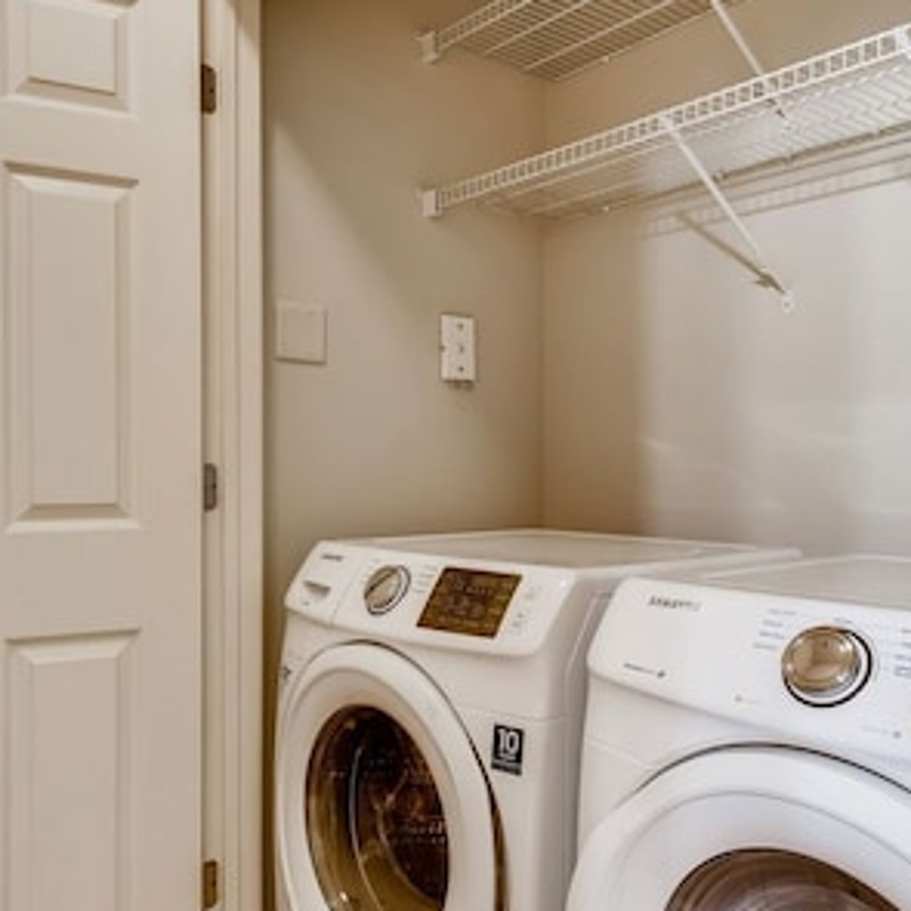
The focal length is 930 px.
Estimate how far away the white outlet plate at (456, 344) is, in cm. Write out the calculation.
Edges: (458, 314), (458, 385)
Physical span ≈ 15.8 cm
Apparent span = 385 - 314 = 71 px
Depth = focal length × physical span / apparent span = 930 × 15.8 / 71 = 207.0 cm
